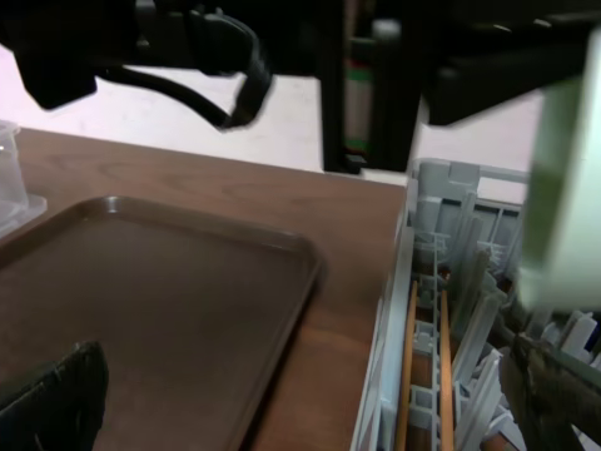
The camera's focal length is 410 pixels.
(1) I need to know which is nearer the camera, point x=446, y=114 or point x=281, y=130.
Solution: Point x=446, y=114
(2) Does point x=318, y=176 appear closer to the camera than point x=358, y=23 in this picture? True or false?
Solution: False
(3) distance from camera to point x=387, y=41?
Solution: Approx. 8.8cm
(4) Can you tell if point x=6, y=31 is more than 18cm away from the camera? True or false?
Solution: False
(5) what is distance of point x=40, y=112 to the camera
Solution: Approx. 70.0cm
